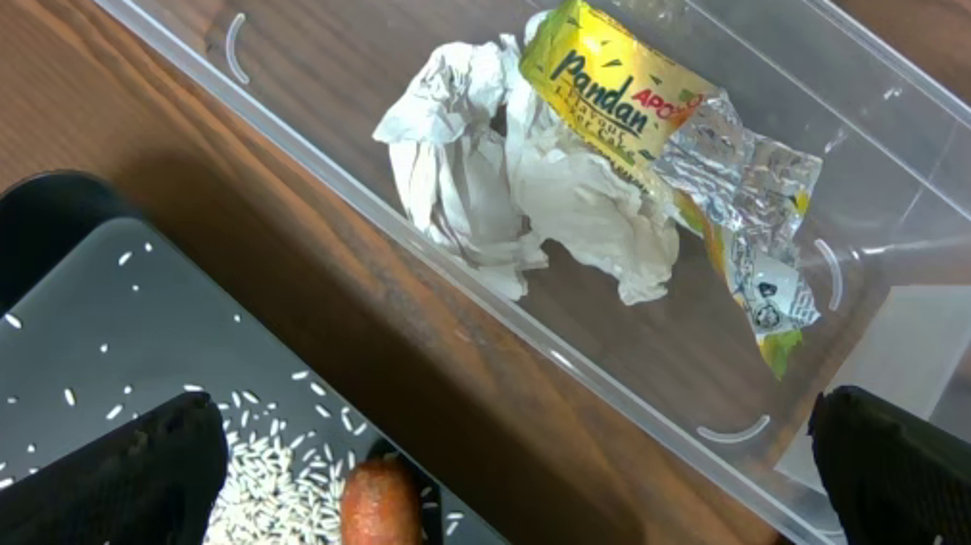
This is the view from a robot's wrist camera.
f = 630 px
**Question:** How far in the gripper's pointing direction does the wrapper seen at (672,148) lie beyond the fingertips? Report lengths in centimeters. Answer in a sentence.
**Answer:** Counting only the direction the gripper points, the wrapper seen at (672,148) is ahead of the jaw tips by 14.5 centimeters.

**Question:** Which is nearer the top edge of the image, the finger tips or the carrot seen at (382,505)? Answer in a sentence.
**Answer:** The finger tips are nearer the top of the image than the carrot seen at (382,505).

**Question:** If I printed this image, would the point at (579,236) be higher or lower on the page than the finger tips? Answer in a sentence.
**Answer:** In the image, the point at (579,236) appears higher than the finger tips.

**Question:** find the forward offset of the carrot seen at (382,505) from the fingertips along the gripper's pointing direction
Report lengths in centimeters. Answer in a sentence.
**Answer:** The fingertips would draw even with the carrot seen at (382,505) after a forward move of 7.3 centimeters.

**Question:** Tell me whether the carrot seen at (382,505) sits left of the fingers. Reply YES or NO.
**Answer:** YES.

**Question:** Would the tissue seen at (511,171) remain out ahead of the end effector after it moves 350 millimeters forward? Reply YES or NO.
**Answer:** NO.

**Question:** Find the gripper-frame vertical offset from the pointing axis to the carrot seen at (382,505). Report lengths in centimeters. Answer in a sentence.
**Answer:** The gripper's vertical error to the carrot seen at (382,505), expressed in its own frame, is 11.3 centimeters down.

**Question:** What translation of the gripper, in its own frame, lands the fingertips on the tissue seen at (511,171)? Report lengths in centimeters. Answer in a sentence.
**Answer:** Using the gripper's own axes, the move from the fingertips to the tissue seen at (511,171) is 0.1 centimeters left, 2.1 centimeters down and 14.7 centimeters forward.

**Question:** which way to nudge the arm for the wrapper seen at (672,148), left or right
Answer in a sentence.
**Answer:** With respect to the fingers, the wrapper seen at (672,148) is located on the right.

